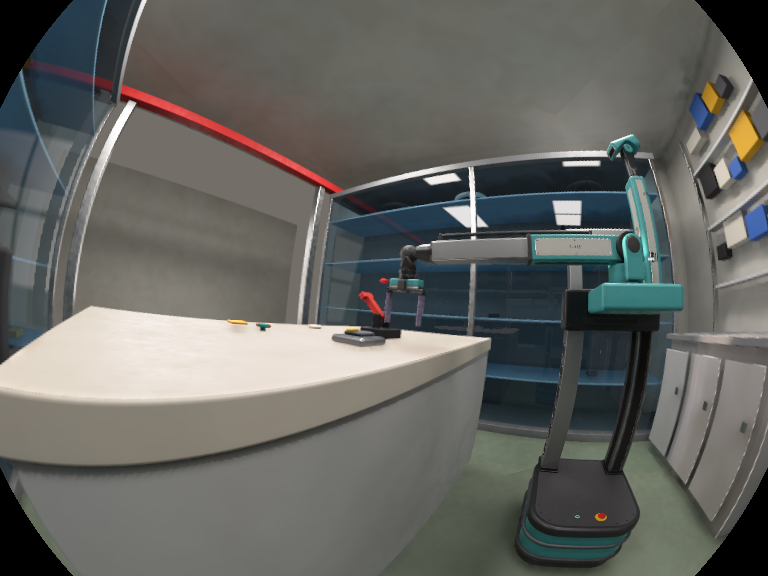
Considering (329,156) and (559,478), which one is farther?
(329,156)

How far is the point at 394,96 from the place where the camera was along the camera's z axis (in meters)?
1.982

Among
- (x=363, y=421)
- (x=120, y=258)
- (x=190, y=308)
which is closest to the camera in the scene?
(x=363, y=421)

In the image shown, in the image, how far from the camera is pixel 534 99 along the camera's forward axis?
1.642 metres

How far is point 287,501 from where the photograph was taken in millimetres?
261

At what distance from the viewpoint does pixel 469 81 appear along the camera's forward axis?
65.00 inches

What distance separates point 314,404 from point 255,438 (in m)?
0.097

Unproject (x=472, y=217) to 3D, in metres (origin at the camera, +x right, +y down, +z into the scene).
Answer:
(0.792, -0.631, 2.136)

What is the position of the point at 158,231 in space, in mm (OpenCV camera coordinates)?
(-4167, -1044, 3340)

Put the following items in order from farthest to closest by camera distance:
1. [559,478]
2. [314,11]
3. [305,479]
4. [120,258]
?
[120,258] > [314,11] > [559,478] > [305,479]

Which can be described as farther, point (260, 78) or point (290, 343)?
point (260, 78)

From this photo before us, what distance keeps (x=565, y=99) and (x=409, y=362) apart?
8.879ft

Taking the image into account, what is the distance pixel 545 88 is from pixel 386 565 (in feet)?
10.607

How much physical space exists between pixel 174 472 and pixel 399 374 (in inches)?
16.75

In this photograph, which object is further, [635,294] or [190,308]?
[190,308]

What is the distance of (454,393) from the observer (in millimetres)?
854

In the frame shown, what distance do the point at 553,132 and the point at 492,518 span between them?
10.899 feet

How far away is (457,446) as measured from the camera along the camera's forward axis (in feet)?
3.205

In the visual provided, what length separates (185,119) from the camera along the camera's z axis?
59.27 inches

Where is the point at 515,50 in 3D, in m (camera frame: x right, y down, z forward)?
(1.025, -1.852, 1.179)

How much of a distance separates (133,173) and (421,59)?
5.040 meters

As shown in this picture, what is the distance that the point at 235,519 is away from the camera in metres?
0.188

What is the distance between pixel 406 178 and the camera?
258.0 cm
